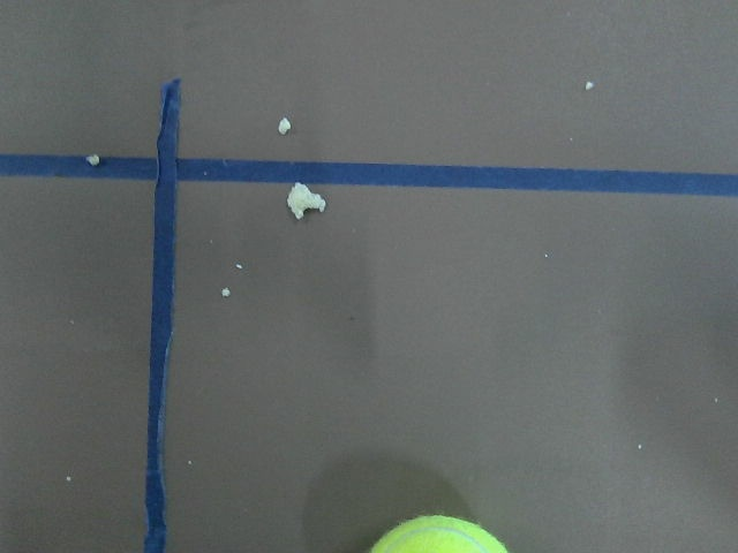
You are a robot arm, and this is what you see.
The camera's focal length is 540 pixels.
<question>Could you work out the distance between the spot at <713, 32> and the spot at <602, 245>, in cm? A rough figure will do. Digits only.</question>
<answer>11</answer>
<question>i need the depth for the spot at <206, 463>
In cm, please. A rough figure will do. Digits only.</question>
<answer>24</answer>
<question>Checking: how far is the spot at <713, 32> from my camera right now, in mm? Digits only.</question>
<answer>235</answer>
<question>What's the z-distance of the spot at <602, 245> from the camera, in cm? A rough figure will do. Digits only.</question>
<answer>24</answer>
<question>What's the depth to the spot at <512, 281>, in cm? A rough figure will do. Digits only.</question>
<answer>24</answer>
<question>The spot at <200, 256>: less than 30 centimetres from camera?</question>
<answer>yes</answer>
